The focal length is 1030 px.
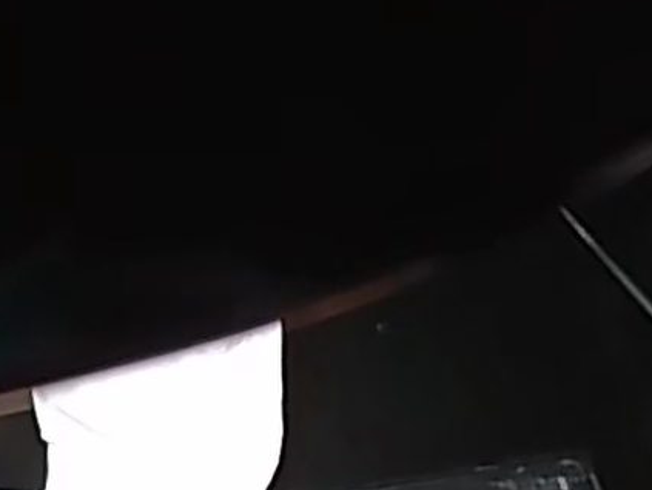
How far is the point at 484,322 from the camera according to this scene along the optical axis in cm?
43.4

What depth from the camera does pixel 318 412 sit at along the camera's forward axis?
39.9 centimetres

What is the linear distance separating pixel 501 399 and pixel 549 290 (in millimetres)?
59

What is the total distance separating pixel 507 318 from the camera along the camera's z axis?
43.6 centimetres

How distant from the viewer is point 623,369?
0.425 metres

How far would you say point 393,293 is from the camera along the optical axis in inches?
17.18

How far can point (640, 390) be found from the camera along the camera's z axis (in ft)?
1.376

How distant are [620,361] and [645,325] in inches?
0.92

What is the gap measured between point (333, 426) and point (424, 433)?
35 mm

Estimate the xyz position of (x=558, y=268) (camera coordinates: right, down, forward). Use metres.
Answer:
(0.100, 0.010, 0.451)

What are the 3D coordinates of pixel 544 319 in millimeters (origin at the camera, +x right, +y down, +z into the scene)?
(91, 31, 436)

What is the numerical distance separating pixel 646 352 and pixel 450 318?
8.1 cm

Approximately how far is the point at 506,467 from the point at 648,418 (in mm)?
72

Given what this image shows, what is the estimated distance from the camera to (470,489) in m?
0.370

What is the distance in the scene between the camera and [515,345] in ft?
1.405

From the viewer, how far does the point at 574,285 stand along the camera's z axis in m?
0.447

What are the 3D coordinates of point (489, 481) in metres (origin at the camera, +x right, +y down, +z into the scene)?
(0.059, 0.085, 0.374)

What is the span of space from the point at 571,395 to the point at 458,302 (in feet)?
0.195
